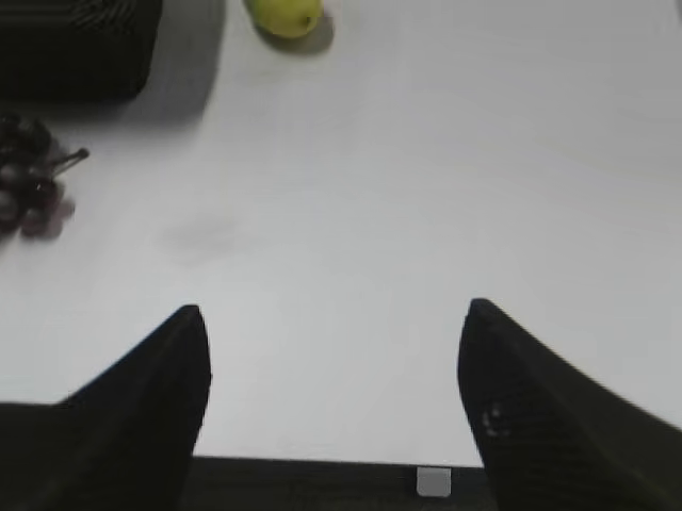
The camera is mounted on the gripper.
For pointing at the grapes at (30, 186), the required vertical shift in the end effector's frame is down.
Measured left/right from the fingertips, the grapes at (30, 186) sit 193 millimetres to the left.
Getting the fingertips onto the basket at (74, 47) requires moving 162 millimetres to the left, 44 millimetres up and 257 millimetres forward.
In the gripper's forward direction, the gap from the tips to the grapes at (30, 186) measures 227 millimetres.
